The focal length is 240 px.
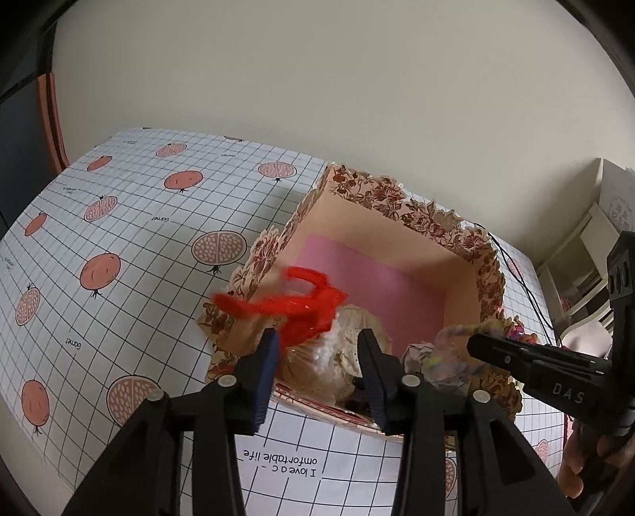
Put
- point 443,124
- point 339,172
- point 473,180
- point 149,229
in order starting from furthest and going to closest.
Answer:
point 473,180 → point 443,124 → point 149,229 → point 339,172

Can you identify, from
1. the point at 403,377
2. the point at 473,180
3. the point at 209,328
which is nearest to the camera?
the point at 403,377

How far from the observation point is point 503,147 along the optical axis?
0.363 meters

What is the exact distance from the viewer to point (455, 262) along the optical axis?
285 millimetres

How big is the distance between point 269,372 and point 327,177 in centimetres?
23.5

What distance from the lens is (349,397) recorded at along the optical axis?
0.669 feet

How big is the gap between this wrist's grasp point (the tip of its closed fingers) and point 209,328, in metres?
0.063

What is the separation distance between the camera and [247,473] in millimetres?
154

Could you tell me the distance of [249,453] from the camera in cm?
16.7

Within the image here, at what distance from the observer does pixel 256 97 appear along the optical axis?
43.5 cm

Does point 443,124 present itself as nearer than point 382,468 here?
No

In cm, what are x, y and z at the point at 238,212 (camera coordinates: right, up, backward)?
(-11.4, 8.8, -33.7)

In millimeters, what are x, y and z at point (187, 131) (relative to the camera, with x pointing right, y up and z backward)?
(-326, 359, -476)

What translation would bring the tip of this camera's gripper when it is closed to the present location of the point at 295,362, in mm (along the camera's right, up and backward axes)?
(-17, -40, -62)

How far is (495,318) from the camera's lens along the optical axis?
0.194m

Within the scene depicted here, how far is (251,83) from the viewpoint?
1.340 feet

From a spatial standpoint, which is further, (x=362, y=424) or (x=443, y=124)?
(x=443, y=124)

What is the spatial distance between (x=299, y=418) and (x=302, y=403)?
0.079 metres

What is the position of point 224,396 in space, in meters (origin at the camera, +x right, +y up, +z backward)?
(-0.029, -0.039, -0.066)

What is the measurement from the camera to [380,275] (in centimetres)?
32.0

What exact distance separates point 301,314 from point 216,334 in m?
0.057

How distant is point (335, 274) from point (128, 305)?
25.6 cm

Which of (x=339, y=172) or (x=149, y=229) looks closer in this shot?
(x=339, y=172)

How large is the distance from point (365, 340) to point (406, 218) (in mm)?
212

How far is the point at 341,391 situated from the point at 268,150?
1.546ft

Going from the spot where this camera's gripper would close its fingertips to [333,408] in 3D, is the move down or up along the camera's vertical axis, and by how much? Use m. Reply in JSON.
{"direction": "down", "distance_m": 0.049}

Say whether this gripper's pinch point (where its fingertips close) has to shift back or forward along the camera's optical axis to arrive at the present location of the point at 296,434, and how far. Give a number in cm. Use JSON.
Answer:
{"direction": "forward", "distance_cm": 5.7}
